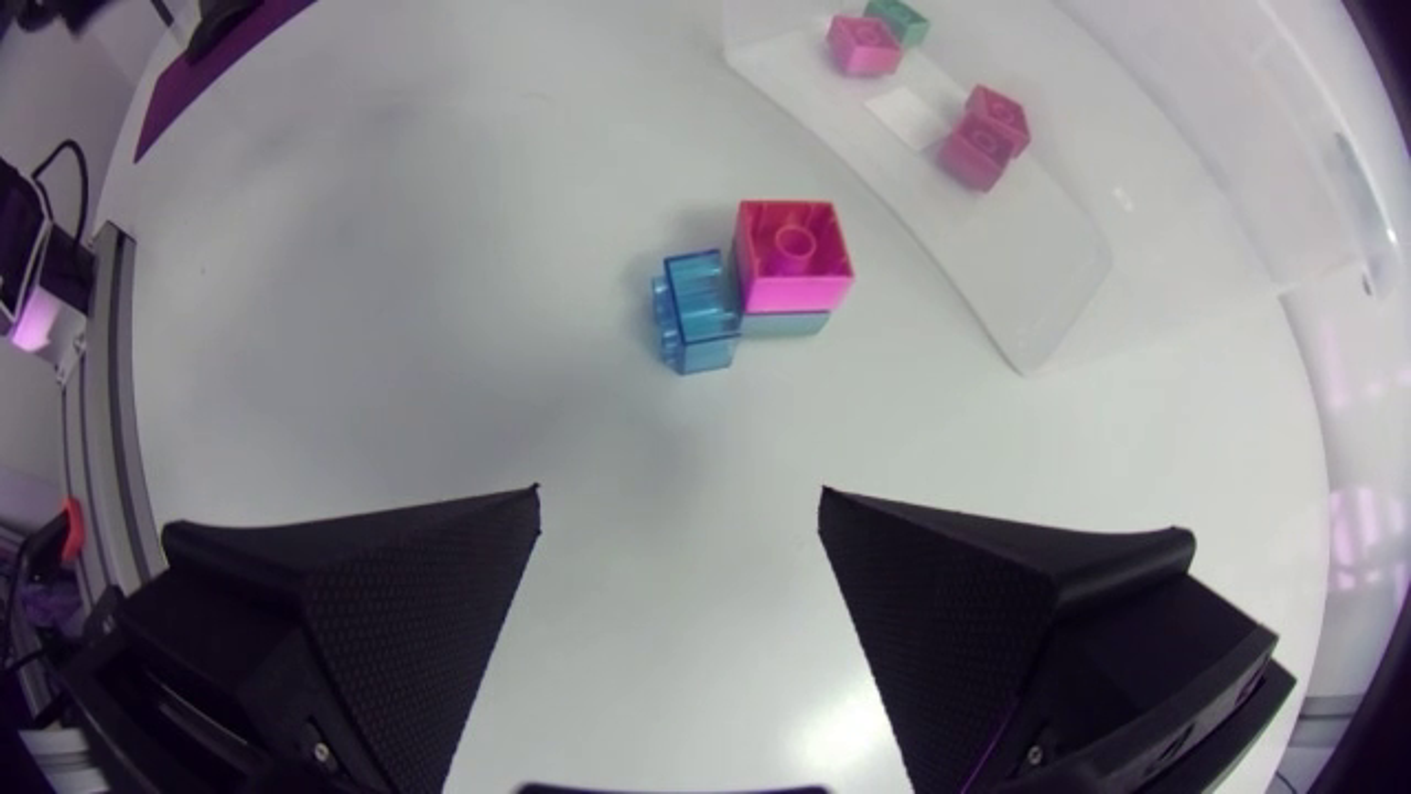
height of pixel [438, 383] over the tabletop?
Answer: 0.0 cm.
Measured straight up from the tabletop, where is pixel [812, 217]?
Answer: 4.1 cm.
